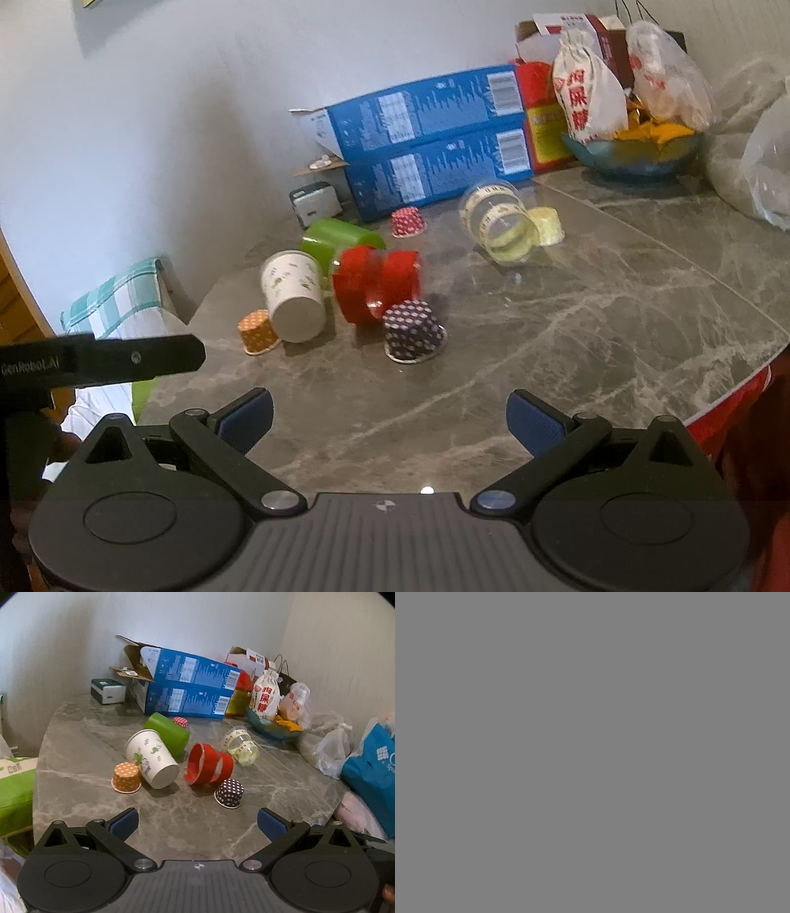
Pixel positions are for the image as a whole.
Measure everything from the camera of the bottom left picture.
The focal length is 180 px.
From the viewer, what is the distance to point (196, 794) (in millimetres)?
304

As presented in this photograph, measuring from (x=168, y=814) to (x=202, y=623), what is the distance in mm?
800

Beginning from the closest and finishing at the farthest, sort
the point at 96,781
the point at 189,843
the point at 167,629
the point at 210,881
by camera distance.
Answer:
the point at 210,881, the point at 189,843, the point at 96,781, the point at 167,629

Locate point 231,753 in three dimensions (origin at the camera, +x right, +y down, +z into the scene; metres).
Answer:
(0.079, -0.034, 0.422)

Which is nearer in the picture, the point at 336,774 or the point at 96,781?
the point at 96,781

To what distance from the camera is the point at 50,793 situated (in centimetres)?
21.2

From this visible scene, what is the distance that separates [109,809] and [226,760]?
0.200 m

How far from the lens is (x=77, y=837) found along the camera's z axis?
7.7 centimetres

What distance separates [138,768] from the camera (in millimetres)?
276

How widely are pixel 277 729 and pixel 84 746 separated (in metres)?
0.565

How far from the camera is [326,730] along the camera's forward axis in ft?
1.959

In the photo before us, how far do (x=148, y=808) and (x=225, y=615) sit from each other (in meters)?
0.891

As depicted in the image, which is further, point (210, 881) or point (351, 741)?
point (351, 741)

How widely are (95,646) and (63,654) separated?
0.122 meters

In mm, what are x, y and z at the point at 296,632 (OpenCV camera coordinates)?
(610, -833, 775)

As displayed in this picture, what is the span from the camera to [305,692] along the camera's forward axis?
1.727ft

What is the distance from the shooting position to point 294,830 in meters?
0.083

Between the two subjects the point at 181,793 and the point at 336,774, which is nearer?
the point at 181,793

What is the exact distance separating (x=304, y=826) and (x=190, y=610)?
846 millimetres

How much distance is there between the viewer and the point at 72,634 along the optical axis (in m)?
0.403

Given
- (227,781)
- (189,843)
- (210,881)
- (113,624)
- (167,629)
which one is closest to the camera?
(210,881)

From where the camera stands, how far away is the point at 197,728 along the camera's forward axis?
1.761 feet

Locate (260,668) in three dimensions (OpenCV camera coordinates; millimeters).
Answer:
(312, -495, 788)
